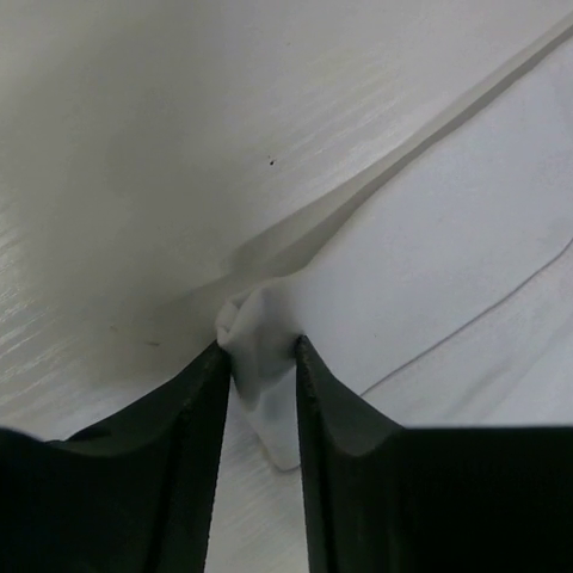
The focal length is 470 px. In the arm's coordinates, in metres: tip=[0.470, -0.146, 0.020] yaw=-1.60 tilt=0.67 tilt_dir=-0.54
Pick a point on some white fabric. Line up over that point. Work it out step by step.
White fabric: at (435, 259)
Spot straight below the gripper: (260, 343)
Offset right in the picture: about 0.067 m
Offset up in the picture: about 0.021 m
Picture right, in the arm's axes = (cos(yaw), sin(yaw)) = (cos(-1.60), sin(-1.60)) = (-0.029, -1.000)
Picture up, in the arm's axes = (-sin(yaw), cos(yaw)) = (1.000, -0.029)
Move = offset right * picture right + offset up * picture up = 0.067 * (-0.029, -1.000) + 0.021 * (1.000, -0.029) = (0.019, -0.068) m
Goal = tip + move = (0.470, -0.146) + (0.019, -0.068) = (0.489, -0.214) m
Distance to move = sqrt(0.019^2 + (-0.068)^2) = 0.071 m
Lined up to begin with (within 0.02 m)? 0.071 >= 0.02, so no
